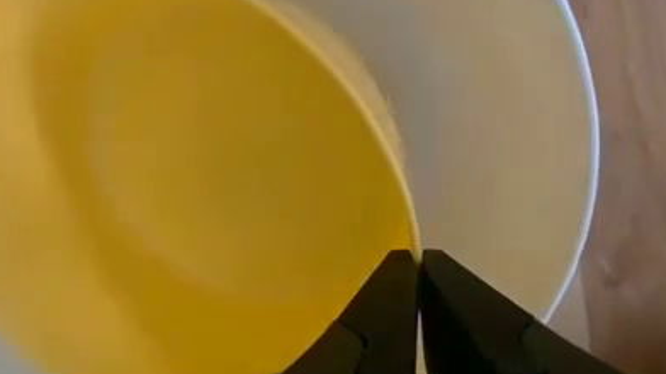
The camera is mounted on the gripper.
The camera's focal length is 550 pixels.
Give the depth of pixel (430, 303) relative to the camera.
About 0.088 m.
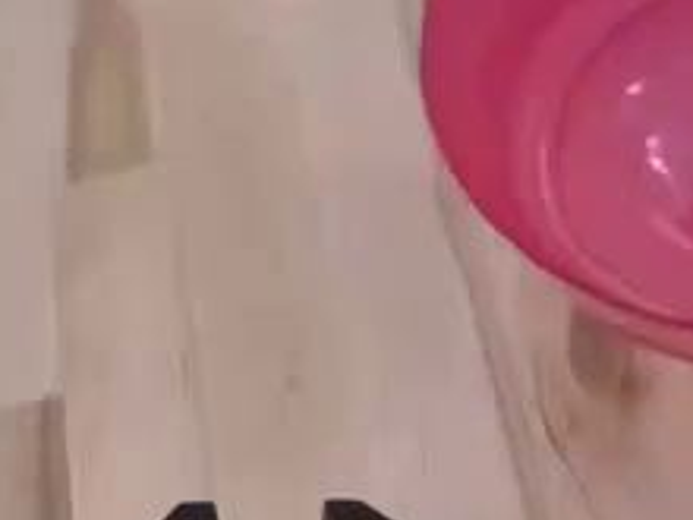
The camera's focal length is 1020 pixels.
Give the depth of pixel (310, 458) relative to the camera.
About 0.284 m.
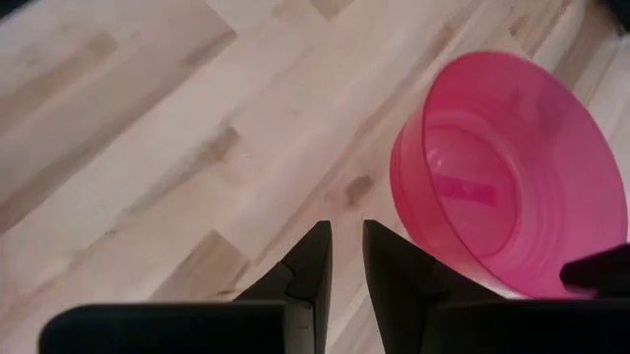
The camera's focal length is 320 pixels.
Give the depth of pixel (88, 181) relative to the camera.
About 0.205 m.
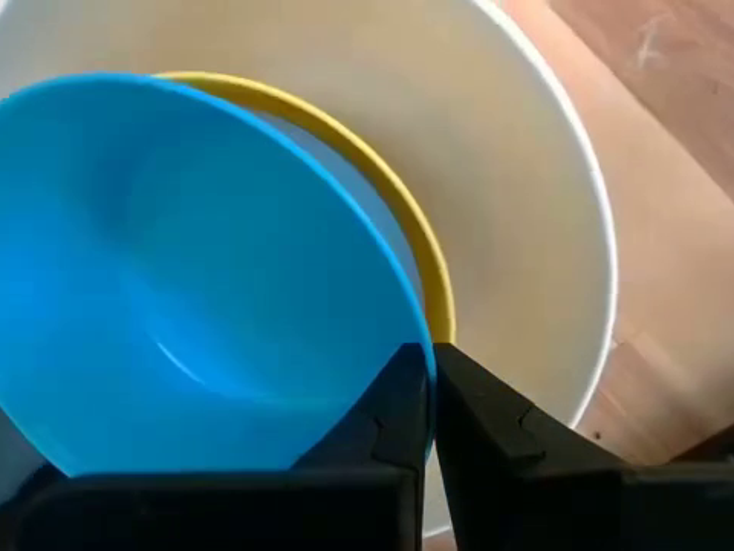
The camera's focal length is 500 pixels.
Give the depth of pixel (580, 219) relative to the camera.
About 0.148 m.
